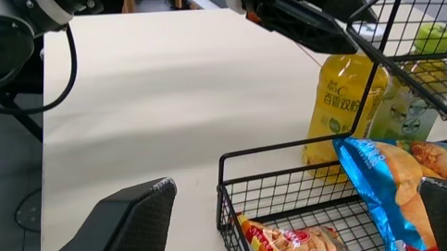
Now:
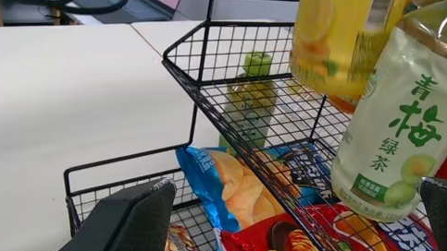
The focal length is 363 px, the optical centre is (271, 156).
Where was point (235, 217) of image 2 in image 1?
[415, 227]
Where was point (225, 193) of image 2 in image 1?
[400, 196]
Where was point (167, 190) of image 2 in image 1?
on the gripper
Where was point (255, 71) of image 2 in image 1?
[432, 47]
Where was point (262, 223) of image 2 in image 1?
out of view
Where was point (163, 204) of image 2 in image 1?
on the gripper
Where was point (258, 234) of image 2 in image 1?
out of view
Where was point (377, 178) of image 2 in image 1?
out of view
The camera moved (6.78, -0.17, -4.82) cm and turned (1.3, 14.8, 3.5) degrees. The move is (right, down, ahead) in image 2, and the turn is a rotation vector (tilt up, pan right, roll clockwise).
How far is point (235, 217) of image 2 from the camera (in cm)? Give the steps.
In image 1: (415, 227)
Lens distortion: small
With the camera's turn undone = (415, 227) rotated by (-1.3, -14.8, -3.5) degrees = (319, 225)
Disparity in x = 319 - 235 = 84 px
Pixels from centre = 319 - 271 = 48 px
Depth = (focal length × move right - pixels from centre × move ahead) / disparity = (363 × 6.78 - 48 × (-4.82)) / 84 = (2461.14 - (-231.36)) / 84 = 2692.5 / 84 = 32.1 cm
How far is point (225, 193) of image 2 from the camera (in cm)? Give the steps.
In image 1: (400, 196)
Lens distortion: small
With the camera's turn undone = (400, 196) rotated by (-1.3, -14.8, -3.5) degrees = (304, 197)
Disparity in x = 304 - 225 = 79 px
Pixels from centre = 304 - 271 = 33 px
Depth = (focal length × move right - pixels from centre × move ahead) / disparity = (363 × 6.78 - 33 × (-4.82)) / 79 = (2461.14 - (-159.06)) / 79 = 2620.2 / 79 = 33.2 cm
